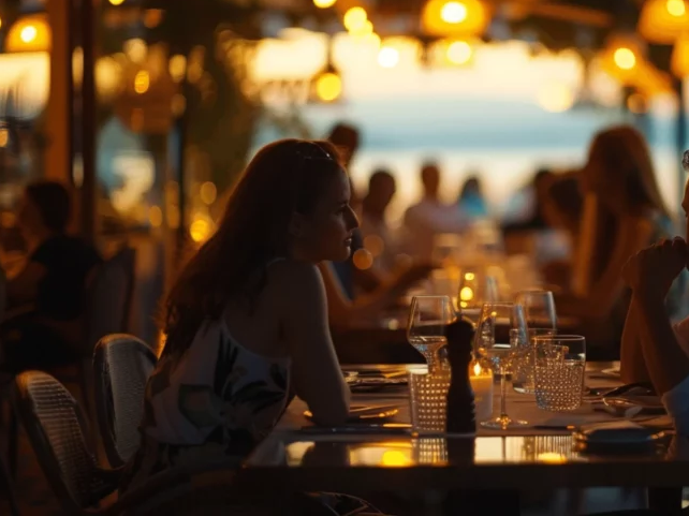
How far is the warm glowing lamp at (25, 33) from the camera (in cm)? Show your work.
Edges: (6, 34), (50, 34)
Actual size ≈ 26.9 cm
Size in the image = 50 - 6 = 44 px
Focal length ≈ 1290 px
Depth = focal length × actual size / size in the image = 1290 × 26.9 / 44 = 788.7 cm
